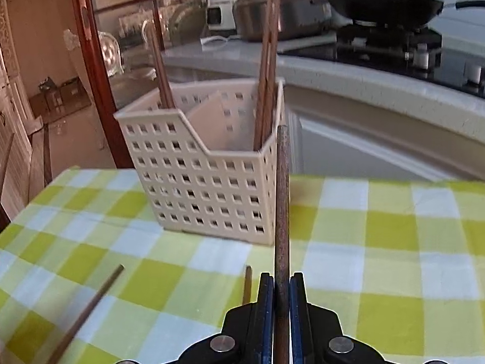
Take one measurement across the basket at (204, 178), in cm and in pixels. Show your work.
Actual size: about 16.2 cm
Edge pixels: (190, 232), (201, 82)
Apparent size = sqrt((201 - 190)^2 + (232 - 82)^2) = 150 px
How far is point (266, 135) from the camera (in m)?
0.286
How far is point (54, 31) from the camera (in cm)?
375.2
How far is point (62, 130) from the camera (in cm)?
333.1
